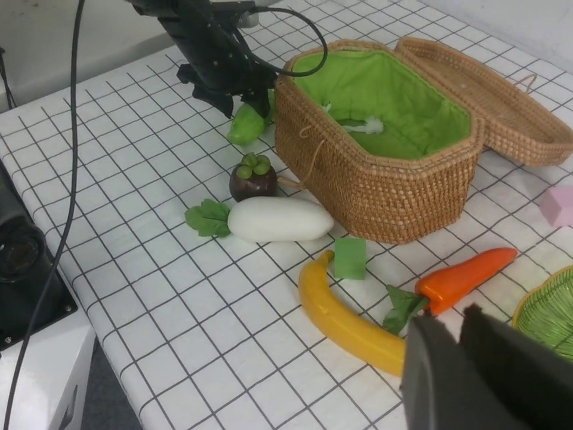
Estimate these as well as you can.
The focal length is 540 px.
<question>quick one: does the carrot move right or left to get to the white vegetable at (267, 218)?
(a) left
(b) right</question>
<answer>a</answer>
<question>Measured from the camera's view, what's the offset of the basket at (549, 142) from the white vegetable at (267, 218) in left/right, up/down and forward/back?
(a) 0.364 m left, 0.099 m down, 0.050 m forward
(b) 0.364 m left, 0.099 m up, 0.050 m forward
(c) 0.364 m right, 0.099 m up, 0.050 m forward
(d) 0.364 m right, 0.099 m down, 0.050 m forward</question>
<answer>c</answer>
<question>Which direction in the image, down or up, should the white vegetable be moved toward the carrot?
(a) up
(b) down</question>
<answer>b</answer>
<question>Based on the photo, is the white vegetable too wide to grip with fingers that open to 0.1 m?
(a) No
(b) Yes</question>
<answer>a</answer>
